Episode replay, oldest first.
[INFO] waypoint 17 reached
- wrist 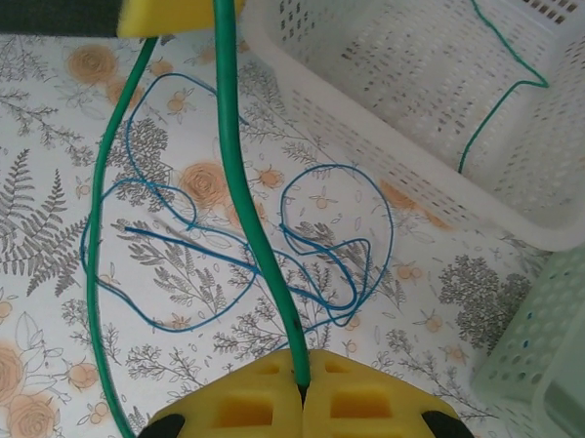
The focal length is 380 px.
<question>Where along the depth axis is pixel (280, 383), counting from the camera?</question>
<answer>approximately 73 millimeters</answer>
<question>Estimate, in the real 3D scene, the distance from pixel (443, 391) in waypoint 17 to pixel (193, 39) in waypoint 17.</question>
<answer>approximately 370 millimeters</answer>
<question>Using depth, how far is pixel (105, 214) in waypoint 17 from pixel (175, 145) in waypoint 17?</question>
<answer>approximately 78 millimeters</answer>
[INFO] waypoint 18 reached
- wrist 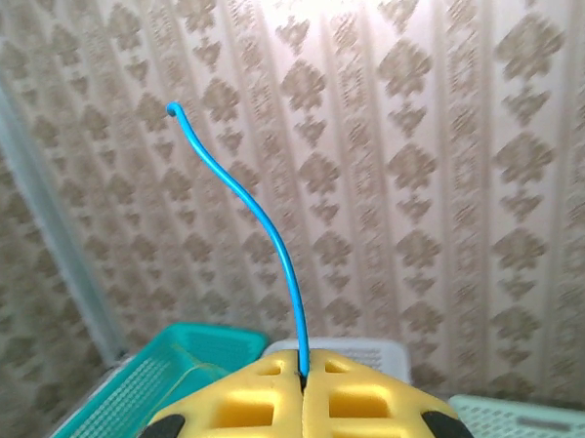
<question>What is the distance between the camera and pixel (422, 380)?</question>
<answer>approximately 706 millimeters</answer>
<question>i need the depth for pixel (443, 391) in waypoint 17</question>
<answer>approximately 292 millimeters</answer>
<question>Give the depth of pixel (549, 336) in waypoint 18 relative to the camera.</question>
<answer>approximately 579 millimeters</answer>
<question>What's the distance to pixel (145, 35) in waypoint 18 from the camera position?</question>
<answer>approximately 605 millimeters</answer>
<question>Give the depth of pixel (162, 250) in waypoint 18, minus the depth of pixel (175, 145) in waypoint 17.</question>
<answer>488 millimeters</answer>
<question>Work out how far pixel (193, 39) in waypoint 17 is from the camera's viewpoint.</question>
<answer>approximately 352 millimeters</answer>
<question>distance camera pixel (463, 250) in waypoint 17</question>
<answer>approximately 330 millimeters</answer>
